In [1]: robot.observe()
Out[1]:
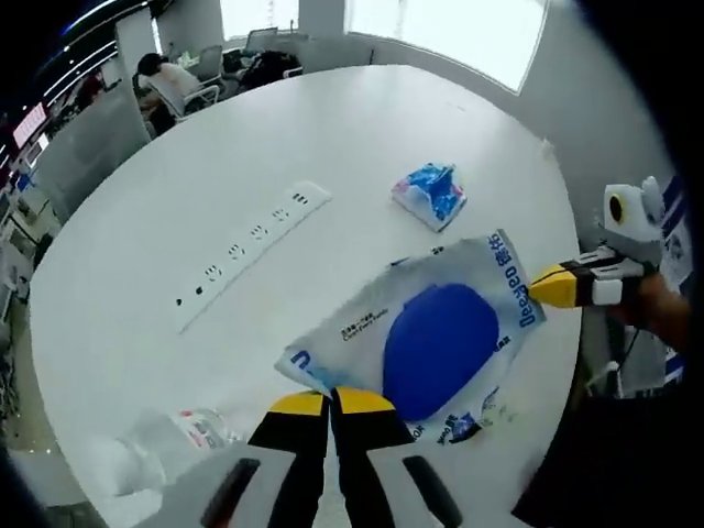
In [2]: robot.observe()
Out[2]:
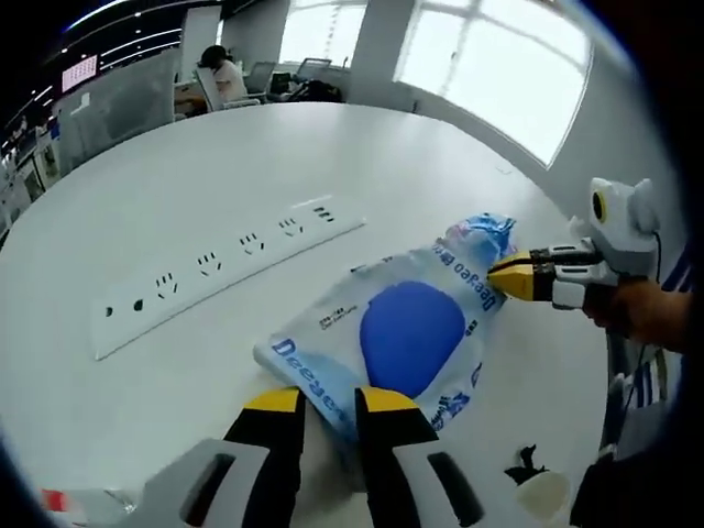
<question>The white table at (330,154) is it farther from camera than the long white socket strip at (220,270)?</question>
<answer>Yes</answer>
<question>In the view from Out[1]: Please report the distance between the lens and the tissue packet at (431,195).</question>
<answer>~32.9 centimeters</answer>
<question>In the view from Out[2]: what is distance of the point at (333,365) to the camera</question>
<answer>~12.8 centimeters</answer>
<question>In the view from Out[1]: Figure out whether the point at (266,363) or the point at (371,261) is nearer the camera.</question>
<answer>The point at (266,363)</answer>
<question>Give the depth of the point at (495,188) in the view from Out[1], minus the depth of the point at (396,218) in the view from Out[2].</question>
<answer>14.1 centimeters</answer>
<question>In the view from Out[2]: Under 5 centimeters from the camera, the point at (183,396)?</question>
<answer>No</answer>
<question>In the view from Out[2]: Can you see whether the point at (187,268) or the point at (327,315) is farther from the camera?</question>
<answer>The point at (187,268)</answer>
